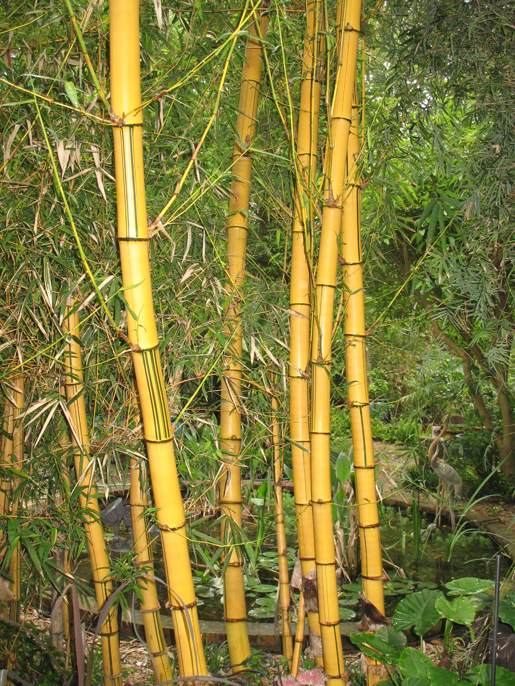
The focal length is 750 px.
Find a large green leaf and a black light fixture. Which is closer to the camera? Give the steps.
Large green leaf: at (381, 644), depth ≈ 278.9 cm
Black light fixture: at (115, 521), depth ≈ 372.2 cm
Comparison: 278.9 < 372.2
Closer to the camera: large green leaf
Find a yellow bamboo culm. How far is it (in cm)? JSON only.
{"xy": [234, 344], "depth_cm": 291.3}
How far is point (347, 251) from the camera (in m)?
2.88
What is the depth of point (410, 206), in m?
5.58
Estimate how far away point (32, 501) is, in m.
3.05
